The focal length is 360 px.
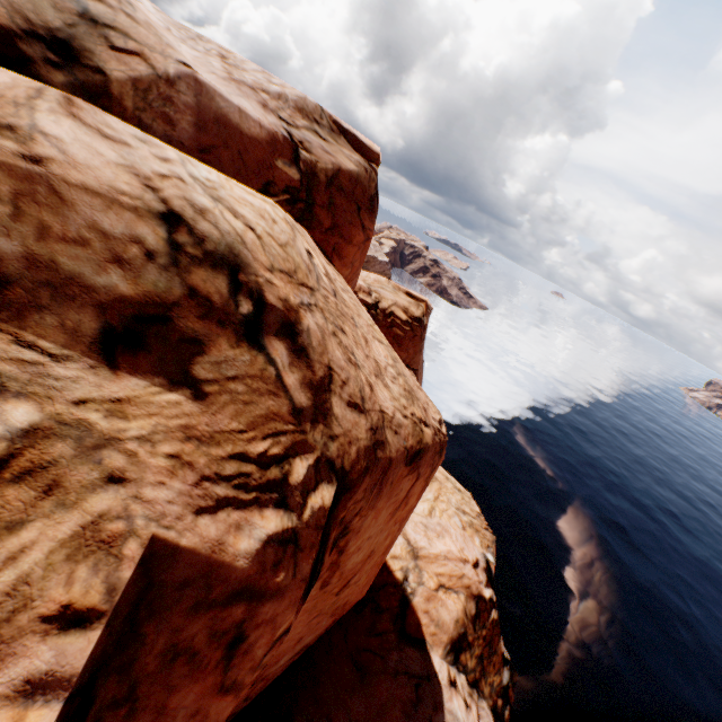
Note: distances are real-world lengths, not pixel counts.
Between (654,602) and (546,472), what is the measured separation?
18929 millimetres

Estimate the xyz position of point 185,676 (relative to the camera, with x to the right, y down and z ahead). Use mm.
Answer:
(-1583, 2845, 3258)

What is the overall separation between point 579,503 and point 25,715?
64418 mm

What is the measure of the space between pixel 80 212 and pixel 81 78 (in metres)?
4.25

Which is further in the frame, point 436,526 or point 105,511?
point 436,526

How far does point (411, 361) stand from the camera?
31.2 m

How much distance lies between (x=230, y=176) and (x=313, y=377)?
18.9ft

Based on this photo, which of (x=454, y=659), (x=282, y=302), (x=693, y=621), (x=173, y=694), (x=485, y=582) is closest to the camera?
(x=173, y=694)

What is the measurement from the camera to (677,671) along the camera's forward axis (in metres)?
35.5

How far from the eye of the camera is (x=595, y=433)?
79.8 m

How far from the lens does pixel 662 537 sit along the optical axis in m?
55.3

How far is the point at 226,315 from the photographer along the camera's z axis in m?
4.59

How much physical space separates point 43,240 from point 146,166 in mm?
1761

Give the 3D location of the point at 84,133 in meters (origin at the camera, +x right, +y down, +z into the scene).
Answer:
(-3.07, -2.52, 4.00)

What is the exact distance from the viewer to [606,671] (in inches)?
1266

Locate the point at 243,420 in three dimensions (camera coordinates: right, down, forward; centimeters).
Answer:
(-146, 73, 448)

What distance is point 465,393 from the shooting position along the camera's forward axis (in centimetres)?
6881

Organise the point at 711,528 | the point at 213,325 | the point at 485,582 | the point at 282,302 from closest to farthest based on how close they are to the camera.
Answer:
the point at 213,325, the point at 282,302, the point at 485,582, the point at 711,528

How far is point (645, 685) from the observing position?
32.7 metres

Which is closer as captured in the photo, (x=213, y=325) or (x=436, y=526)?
(x=213, y=325)

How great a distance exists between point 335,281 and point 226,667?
27.4 feet

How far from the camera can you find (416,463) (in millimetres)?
9422
